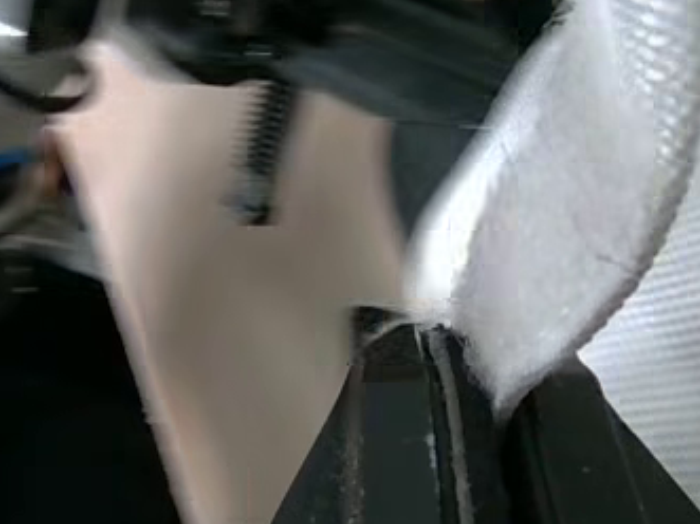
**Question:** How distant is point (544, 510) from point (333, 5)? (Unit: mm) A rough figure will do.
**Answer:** 132 mm

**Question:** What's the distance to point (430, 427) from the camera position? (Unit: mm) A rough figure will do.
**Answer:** 66 mm

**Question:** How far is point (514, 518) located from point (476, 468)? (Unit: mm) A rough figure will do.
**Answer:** 5 mm

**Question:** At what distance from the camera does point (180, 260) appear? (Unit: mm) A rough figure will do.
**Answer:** 358 mm

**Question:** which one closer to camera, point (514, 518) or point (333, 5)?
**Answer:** point (514, 518)

